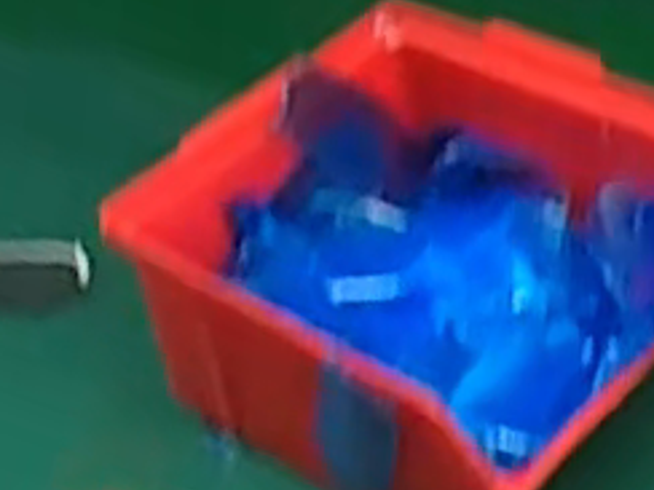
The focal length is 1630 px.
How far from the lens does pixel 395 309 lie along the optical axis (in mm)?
439

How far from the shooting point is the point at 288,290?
0.439 meters

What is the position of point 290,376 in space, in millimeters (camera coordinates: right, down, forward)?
(-9, 32, 397)

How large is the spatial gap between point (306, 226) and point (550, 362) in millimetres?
84

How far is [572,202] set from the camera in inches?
17.33

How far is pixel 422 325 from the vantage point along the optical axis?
435mm

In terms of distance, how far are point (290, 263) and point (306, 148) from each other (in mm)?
36

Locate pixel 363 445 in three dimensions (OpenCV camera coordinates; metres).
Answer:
(0.009, 0.047, 0.384)

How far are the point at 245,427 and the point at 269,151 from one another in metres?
0.077

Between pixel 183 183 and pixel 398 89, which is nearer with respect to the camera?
pixel 183 183

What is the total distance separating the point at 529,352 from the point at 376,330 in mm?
42

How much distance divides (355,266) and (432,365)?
0.039m

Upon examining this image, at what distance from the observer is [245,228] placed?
453 millimetres

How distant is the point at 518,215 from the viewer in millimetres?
445

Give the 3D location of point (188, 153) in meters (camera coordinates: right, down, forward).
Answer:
(-0.036, -0.024, 0.436)

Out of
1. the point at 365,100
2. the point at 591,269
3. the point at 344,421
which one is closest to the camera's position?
the point at 344,421

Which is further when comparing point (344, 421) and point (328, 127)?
point (328, 127)

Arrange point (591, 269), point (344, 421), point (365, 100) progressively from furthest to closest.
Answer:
point (365, 100) → point (591, 269) → point (344, 421)

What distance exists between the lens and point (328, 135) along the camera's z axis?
0.467 m

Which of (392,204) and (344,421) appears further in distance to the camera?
(392,204)

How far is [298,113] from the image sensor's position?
1.516ft

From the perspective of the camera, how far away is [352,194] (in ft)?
1.552

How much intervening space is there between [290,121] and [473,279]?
69mm
